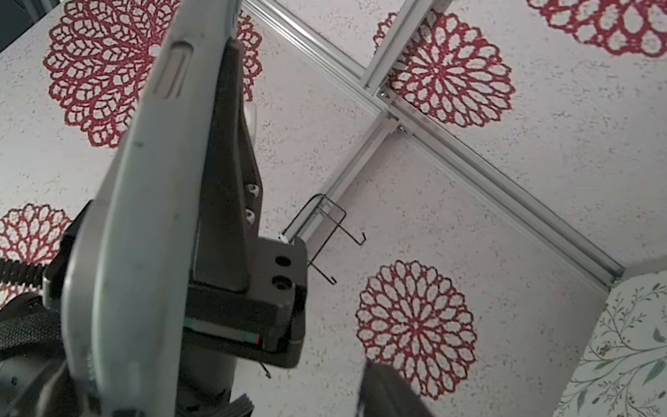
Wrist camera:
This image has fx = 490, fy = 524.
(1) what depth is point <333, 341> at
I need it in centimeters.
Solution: I'd say 75.1 cm.
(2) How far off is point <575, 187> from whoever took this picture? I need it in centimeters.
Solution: Close to 77.2 cm.
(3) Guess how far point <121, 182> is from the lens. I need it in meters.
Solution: Approximately 0.077 m.
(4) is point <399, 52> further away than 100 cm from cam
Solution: Nope
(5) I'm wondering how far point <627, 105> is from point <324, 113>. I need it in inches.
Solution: Around 15.7 in, point to point.
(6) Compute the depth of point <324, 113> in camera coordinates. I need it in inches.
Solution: Estimated at 32.8 in.
